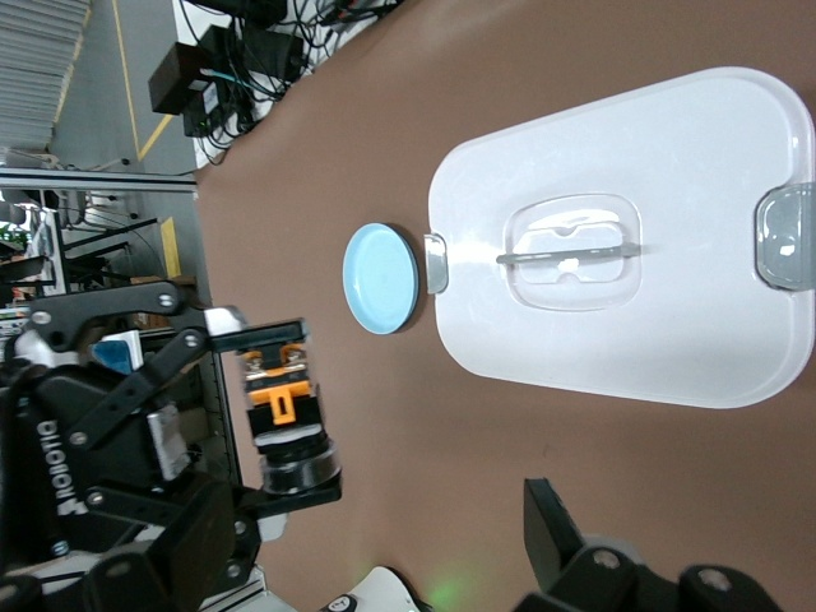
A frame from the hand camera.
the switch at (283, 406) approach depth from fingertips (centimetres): 1.1
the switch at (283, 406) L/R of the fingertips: left
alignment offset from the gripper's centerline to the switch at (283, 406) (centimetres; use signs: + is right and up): -3.3, 2.5
